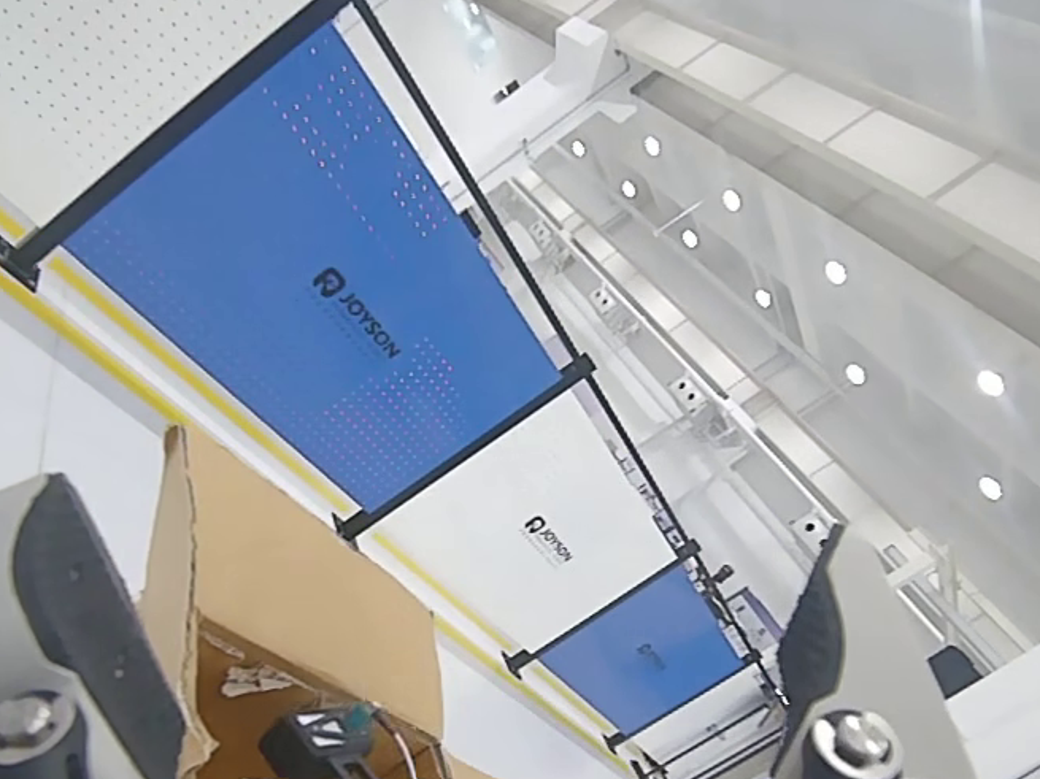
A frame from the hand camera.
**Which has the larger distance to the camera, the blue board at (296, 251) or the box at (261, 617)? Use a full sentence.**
Between the blue board at (296, 251) and the box at (261, 617), the greater distance from the camera belongs to the blue board.

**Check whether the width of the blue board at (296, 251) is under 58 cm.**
no

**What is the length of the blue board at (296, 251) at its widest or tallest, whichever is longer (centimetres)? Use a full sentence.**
Along its longest axis, the blue board at (296, 251) measures 139 cm.

